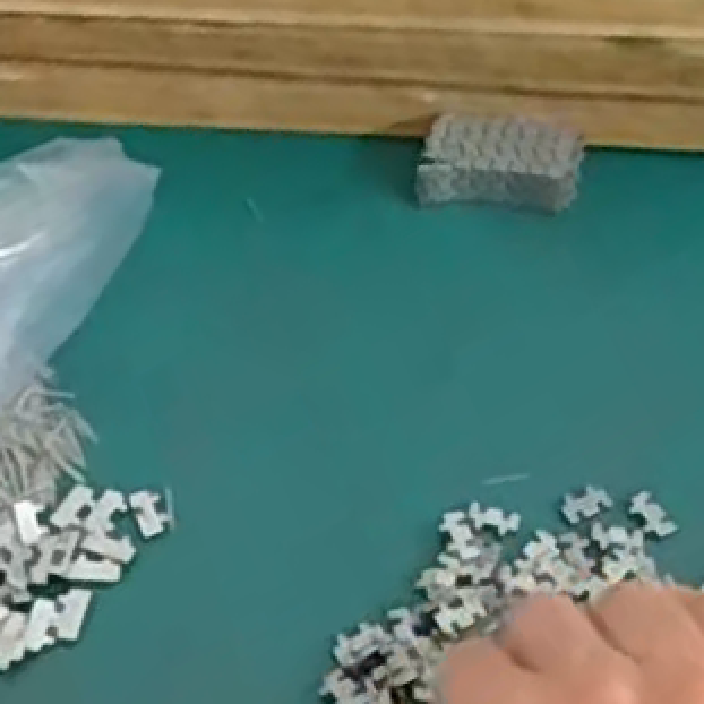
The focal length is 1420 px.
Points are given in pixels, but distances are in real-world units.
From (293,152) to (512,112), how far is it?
95mm

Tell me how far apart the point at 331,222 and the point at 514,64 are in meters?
0.101

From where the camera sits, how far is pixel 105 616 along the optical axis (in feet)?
1.552

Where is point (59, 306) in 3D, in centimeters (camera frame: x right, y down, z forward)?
(-10.9, -1.7, 53.3)

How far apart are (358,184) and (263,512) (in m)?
0.157

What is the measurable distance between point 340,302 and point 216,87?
0.115 meters

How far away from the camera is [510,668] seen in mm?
300

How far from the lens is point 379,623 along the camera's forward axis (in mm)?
469

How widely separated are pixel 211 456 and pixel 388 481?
0.064 metres

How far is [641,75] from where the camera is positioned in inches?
22.73

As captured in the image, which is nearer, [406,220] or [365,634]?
[365,634]

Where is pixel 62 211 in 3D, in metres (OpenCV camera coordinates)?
(-0.107, -0.052, 0.528)

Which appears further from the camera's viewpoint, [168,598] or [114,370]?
[114,370]

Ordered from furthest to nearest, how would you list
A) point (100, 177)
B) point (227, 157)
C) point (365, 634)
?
1. point (227, 157)
2. point (100, 177)
3. point (365, 634)

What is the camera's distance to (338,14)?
57.2 centimetres

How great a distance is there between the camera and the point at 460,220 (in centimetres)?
57.8

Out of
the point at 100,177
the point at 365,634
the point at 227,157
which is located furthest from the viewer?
the point at 227,157

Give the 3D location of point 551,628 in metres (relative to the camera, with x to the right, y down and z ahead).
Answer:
(0.044, 0.060, 0.312)

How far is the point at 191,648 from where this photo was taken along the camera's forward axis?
1.537ft

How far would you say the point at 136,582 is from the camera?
1.578 ft

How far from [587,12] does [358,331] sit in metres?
0.157

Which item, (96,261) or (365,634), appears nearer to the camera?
(365,634)

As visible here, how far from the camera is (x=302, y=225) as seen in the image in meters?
0.577
